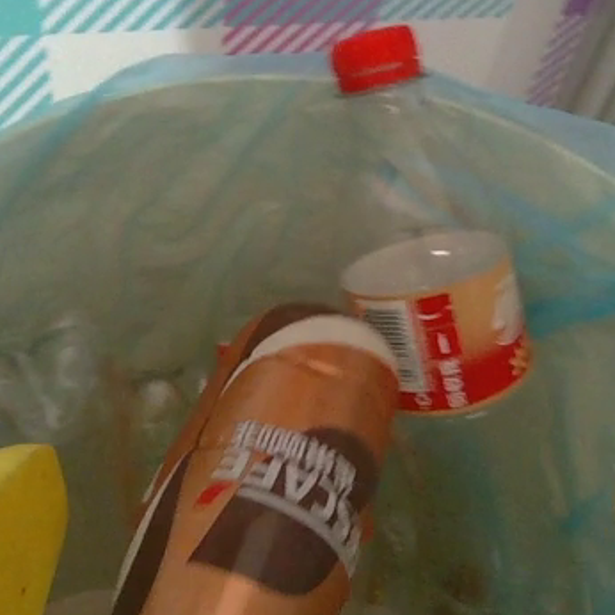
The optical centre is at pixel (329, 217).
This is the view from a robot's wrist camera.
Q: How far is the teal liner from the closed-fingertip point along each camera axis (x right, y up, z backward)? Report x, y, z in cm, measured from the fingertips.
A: (-6.7, 4.7, -13.2)
